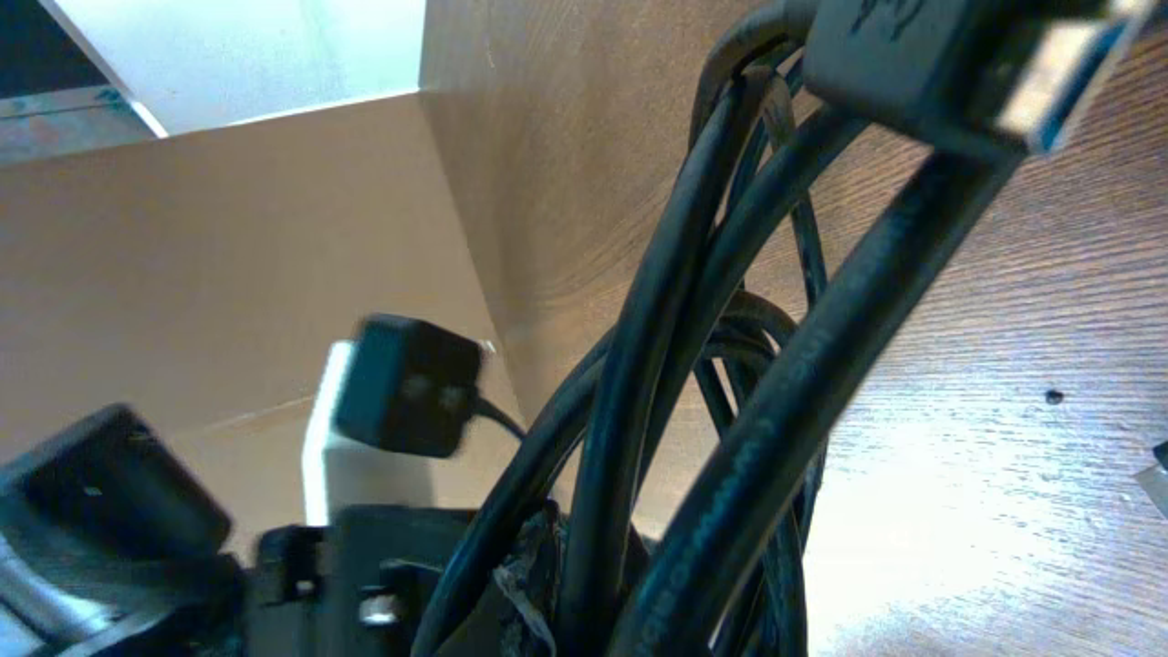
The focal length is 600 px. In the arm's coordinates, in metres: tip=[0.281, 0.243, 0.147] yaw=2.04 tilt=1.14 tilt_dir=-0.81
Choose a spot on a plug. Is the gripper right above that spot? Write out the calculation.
Plug: at (975, 73)
Going straight down, the gripper lands at: (1162, 290)
Error right in the image ≈ 0.014 m (measured in the arm's xy plane; from this camera angle, the point appears left of the landing spot)
Error up in the image ≈ 0.072 m
Image right, in the arm's axes = (cos(yaw), sin(yaw)) = (cos(2.04), sin(2.04)) = (-0.452, 0.892)
Image up, in the arm's axes = (-sin(yaw), cos(yaw)) = (-0.892, -0.452)
Move = error right × image right + error up × image up = 0.014 × (-0.452, 0.892) + 0.072 × (-0.892, -0.452) = (-0.071, -0.020) m
New position = tip + move = (0.281, 0.243) + (-0.071, -0.020) = (0.210, 0.223) m
Length of the move = √((-0.071)² + (-0.020)²) = 0.074 m
Lined up (within 0.02 m)? 0.074 ≥ 0.02, so no
